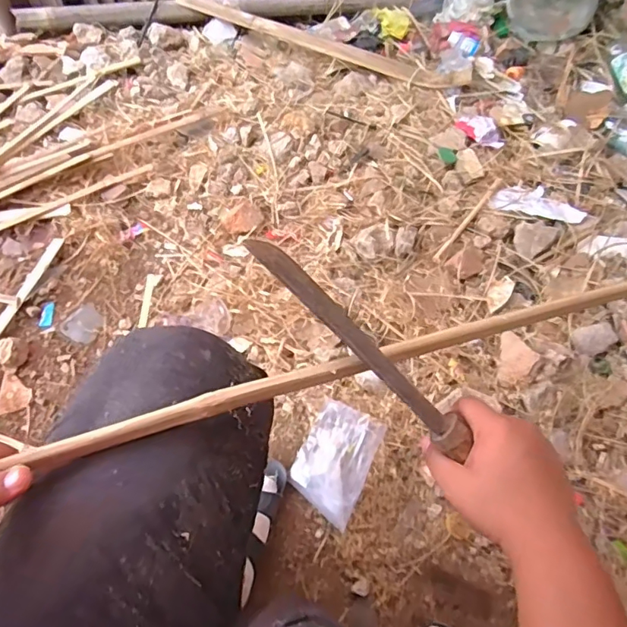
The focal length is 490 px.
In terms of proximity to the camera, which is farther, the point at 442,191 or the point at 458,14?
the point at 458,14

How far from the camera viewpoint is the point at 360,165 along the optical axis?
1.038m

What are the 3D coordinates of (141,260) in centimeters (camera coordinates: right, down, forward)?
(-33.4, -10.2, 95.1)

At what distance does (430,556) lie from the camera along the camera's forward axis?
72.4cm

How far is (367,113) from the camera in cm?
112.9

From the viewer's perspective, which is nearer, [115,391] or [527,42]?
[115,391]

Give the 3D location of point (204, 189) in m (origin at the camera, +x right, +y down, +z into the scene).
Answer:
(-0.225, -0.256, 1.011)

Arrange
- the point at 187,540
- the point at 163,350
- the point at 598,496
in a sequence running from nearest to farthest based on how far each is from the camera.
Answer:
the point at 187,540 < the point at 163,350 < the point at 598,496

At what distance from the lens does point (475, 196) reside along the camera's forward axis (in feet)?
3.340

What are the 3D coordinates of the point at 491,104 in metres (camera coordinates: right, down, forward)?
(0.413, -0.485, 1.137)

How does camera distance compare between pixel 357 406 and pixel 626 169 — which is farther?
pixel 626 169

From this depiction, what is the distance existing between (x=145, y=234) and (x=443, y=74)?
0.781 metres

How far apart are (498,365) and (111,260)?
0.736 m

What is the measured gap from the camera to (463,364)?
33.94 inches

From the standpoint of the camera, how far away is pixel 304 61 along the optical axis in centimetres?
121.3

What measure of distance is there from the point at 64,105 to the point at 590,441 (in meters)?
1.197

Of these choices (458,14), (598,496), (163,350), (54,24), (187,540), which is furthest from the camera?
(458,14)

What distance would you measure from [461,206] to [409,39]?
1.735 ft

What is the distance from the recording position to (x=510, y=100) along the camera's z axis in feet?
3.725

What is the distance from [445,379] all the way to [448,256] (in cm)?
24.9

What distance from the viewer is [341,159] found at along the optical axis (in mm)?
1043

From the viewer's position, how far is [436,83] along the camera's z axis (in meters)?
1.160

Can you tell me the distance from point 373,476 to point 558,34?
121.3 centimetres
